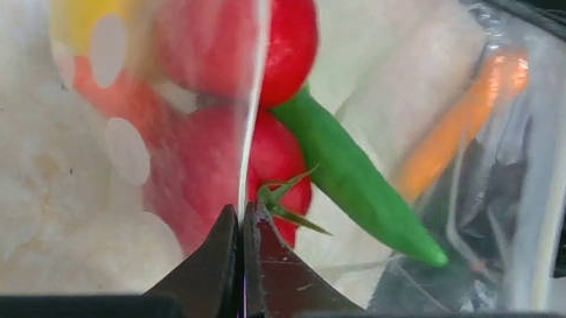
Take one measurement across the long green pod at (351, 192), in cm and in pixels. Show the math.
Real size ≈ 2.3 cm
Edges: (337, 205), (377, 171)
Size in the image = √((377 - 337)² + (205 - 171)²) = 52 px
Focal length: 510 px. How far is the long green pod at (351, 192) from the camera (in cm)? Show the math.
Distance = focal length · real size / size in the image = 510 · 2.3 / 52 = 22.6 cm
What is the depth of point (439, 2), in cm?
56.1
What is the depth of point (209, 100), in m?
0.21
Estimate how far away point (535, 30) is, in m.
0.15
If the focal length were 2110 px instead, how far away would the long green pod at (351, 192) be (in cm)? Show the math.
Distance = focal length · real size / size in the image = 2110 · 2.3 / 52 = 93.3 cm
